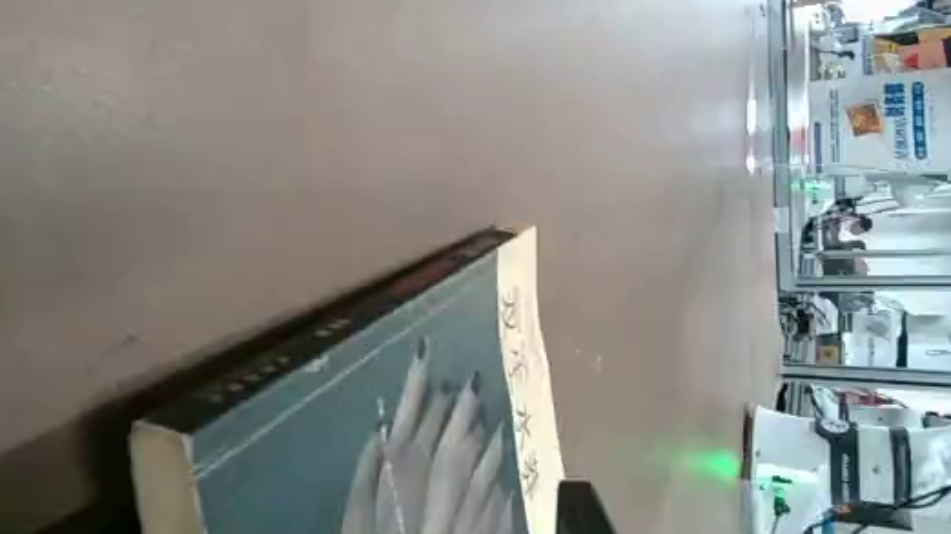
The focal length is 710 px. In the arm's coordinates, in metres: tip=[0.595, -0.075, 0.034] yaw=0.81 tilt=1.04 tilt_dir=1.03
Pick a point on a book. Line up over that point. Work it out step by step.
Book: pixel (348, 492)
Where the gripper would land: (351, 492)
Gap right in the image: about -0.001 m
Gap up in the image: about -0.001 m
Image right, in the arm's axes = (cos(yaw), sin(yaw)) = (cos(0.81), sin(0.81)) = (0.689, 0.724)
Image up, in the arm's axes = (-sin(yaw), cos(yaw)) = (-0.724, 0.689)
Move = gap right * image right + gap up * image up = -0.001 * (0.689, 0.724) + (-0.001) * (-0.724, 0.689) = (0.000, -0.001) m
New position = tip + move = (0.595, -0.075) + (0.000, -0.001) = (0.595, -0.076) m
Distance to move = sqrt(0.000^2 + (-0.001)^2) = 0.001 m
Lined up before the move (within 0.02 m)? 0.001 < 0.02, so yes
